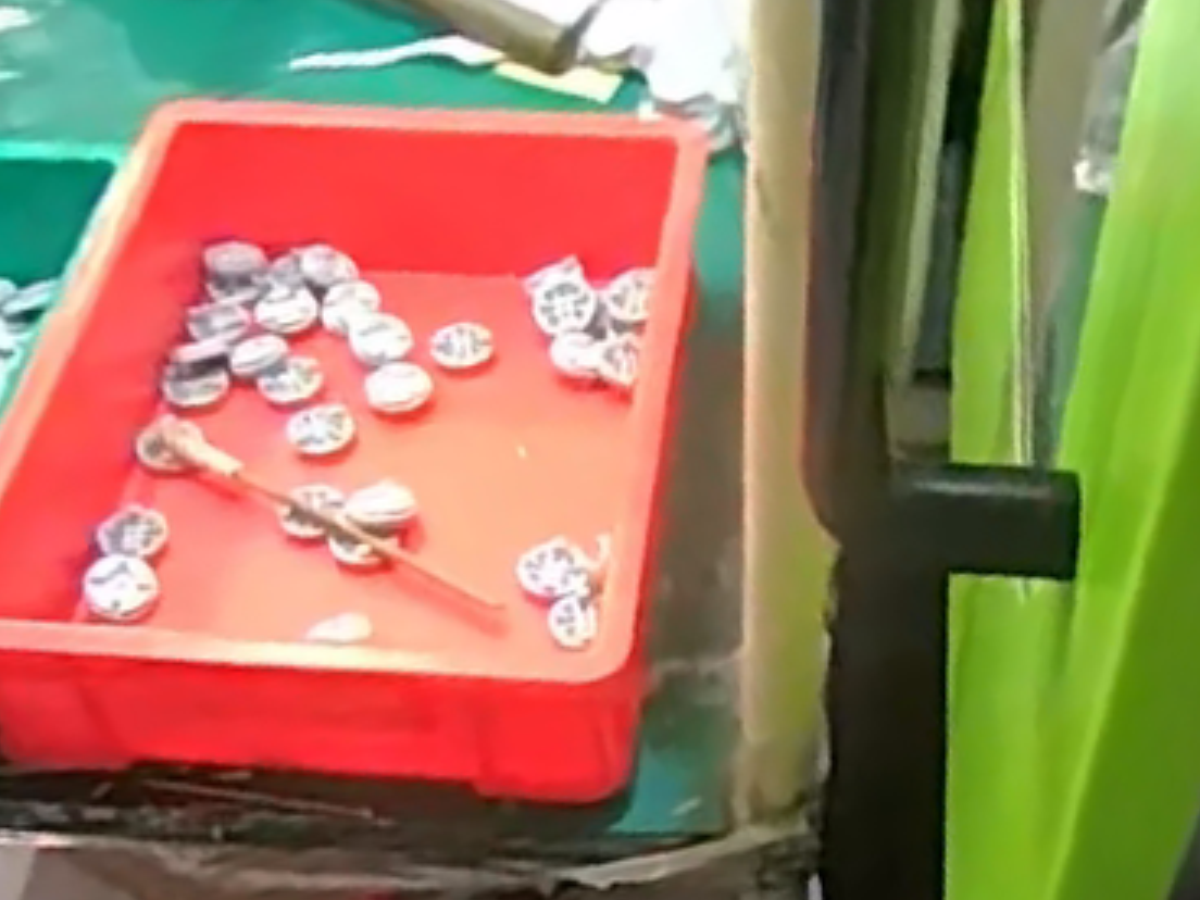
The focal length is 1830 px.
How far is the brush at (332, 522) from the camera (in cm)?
79.9
